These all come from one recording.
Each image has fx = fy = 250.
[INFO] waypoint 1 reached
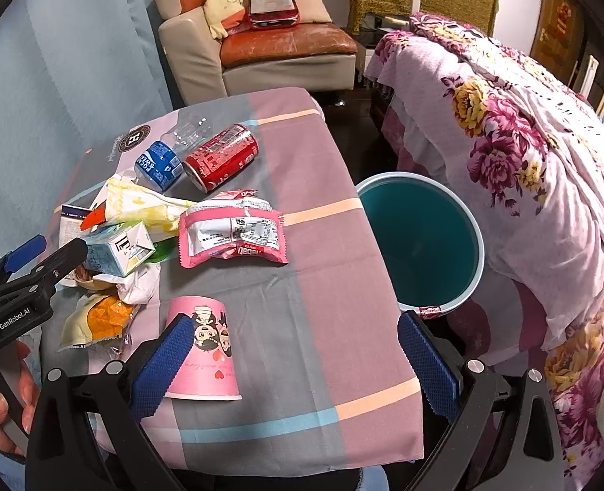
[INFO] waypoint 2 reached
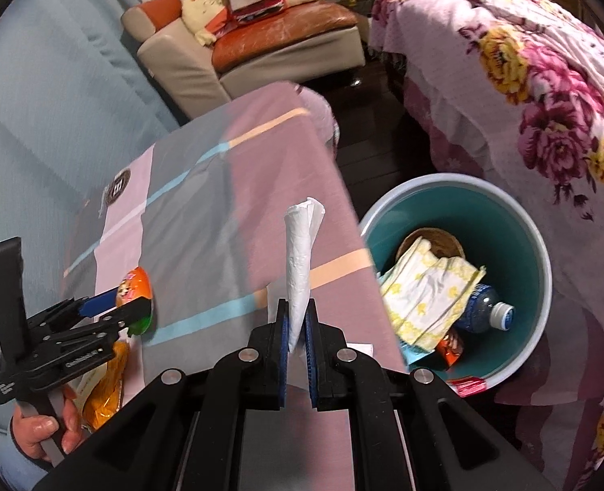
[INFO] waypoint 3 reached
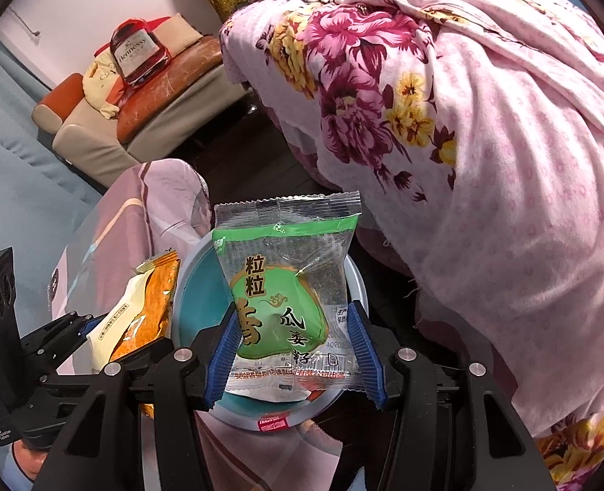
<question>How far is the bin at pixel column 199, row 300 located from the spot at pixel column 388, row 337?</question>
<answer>28.3 centimetres</answer>
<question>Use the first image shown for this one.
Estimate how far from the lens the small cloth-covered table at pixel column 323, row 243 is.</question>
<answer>26.5 centimetres</answer>
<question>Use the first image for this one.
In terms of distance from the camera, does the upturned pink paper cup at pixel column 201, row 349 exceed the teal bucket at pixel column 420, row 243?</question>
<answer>No</answer>
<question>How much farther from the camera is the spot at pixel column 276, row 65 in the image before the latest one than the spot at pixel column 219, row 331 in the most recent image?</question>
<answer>75.6 centimetres</answer>
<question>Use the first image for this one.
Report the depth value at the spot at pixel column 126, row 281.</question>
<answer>18.8 centimetres</answer>
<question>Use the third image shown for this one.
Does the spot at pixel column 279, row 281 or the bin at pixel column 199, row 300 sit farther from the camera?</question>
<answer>The bin at pixel column 199, row 300</answer>
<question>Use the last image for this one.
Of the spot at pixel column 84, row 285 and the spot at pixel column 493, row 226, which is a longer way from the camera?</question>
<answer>The spot at pixel column 84, row 285</answer>
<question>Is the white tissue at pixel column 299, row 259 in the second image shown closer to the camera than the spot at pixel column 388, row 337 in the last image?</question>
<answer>No</answer>
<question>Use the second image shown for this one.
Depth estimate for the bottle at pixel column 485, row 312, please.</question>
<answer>22.9 centimetres</answer>
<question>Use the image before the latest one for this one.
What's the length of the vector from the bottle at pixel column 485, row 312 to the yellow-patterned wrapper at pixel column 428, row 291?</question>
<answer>8.1 centimetres</answer>
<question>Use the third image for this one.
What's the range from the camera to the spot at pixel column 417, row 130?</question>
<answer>14.2 centimetres</answer>
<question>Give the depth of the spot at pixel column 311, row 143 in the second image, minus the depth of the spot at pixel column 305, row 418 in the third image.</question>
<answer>7.3 centimetres</answer>
